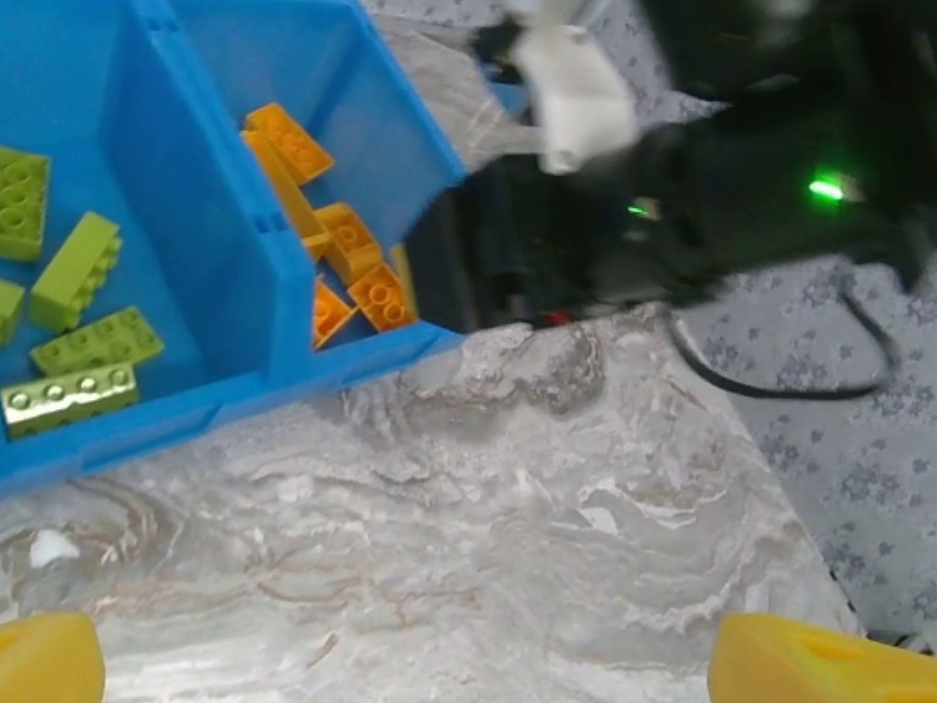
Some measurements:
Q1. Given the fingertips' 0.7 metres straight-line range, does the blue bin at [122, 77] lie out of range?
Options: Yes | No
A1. No

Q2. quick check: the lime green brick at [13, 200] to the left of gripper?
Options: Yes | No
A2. Yes

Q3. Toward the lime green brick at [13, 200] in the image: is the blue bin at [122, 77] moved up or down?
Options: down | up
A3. down

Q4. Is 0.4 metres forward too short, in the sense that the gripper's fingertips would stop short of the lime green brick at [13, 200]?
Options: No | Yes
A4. No

